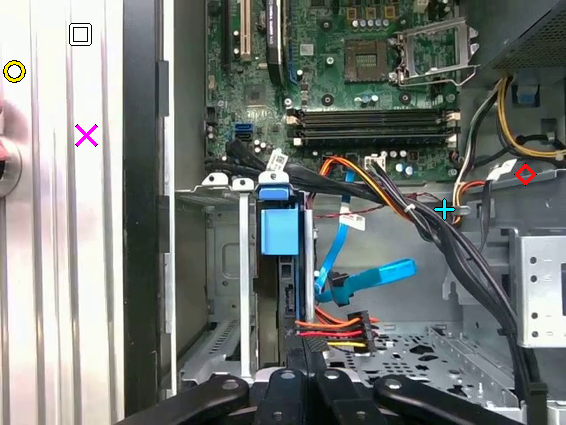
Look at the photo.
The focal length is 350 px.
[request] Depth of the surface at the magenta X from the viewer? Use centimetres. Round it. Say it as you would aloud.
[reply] Thirty-eight centimetres.
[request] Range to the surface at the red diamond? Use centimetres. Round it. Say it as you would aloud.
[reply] Thirty-three centimetres.
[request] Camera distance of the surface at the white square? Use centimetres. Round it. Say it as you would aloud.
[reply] Thirty-eight centimetres.
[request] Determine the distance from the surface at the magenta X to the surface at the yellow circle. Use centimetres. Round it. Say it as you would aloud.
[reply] Eleven centimetres.
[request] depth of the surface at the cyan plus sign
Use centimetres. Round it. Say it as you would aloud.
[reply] Thirty-four centimetres.
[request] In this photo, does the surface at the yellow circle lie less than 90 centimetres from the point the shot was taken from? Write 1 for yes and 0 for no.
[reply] 1
